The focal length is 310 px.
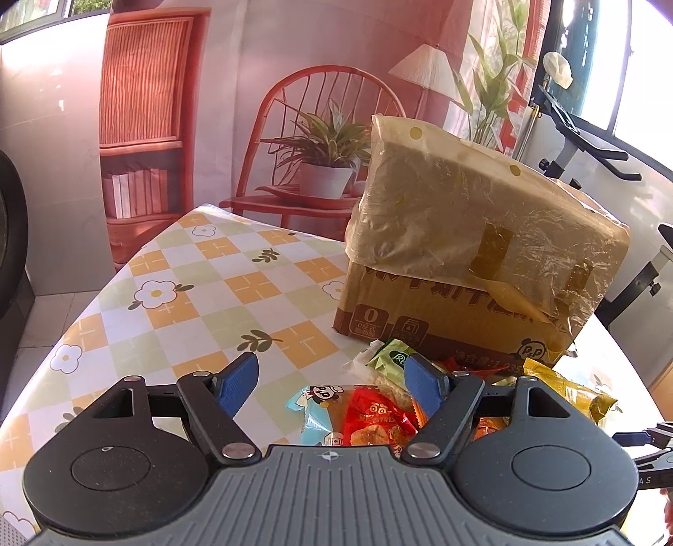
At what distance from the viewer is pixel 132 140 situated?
1.612 feet

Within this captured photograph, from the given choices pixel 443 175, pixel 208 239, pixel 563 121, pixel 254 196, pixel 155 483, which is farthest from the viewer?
pixel 563 121

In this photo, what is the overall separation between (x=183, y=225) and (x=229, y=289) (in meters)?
0.203

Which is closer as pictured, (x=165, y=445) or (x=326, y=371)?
(x=165, y=445)

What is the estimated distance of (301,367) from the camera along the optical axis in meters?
0.308

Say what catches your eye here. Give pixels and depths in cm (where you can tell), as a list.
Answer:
- blue-white packet (313,414): 21.8 cm
- green packet (393,356): 28.9 cm
- yellow bag (563,387)
- cardboard box (462,269): 27.5 cm
- red snack packet (374,420): 20.7 cm
- table (202,285): 37.9 cm

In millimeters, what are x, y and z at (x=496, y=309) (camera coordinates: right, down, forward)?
(171, 26, 293)

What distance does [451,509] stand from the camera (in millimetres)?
42

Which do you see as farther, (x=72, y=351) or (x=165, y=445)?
(x=72, y=351)

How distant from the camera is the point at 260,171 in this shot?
677 millimetres

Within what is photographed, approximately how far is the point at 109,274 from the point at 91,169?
0.408m

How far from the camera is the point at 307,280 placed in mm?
432

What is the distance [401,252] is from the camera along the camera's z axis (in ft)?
0.921

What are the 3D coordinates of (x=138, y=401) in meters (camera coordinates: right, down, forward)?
(-0.055, 0.034, 0.074)

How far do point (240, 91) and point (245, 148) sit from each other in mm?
133

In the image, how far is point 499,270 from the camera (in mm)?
267

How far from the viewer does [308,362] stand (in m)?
0.315

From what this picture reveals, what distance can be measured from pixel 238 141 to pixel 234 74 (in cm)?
15.2
